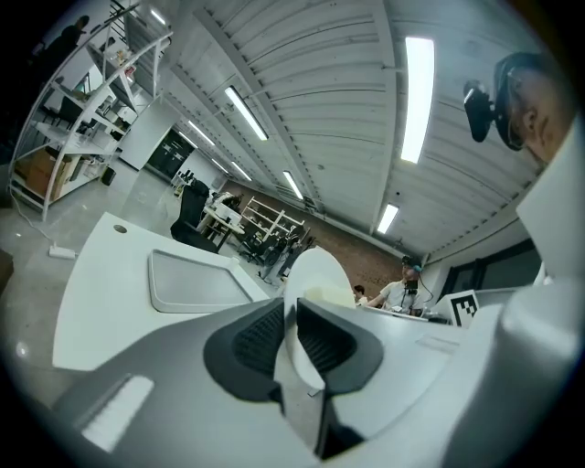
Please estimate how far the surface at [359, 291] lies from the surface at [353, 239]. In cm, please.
178.2 cm
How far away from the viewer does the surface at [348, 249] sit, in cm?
397.4 cm
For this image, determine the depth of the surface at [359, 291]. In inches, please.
103.6 in
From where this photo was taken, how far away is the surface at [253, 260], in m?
4.003 m
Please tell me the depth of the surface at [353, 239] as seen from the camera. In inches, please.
158.2 in
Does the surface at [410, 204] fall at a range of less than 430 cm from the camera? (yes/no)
Yes
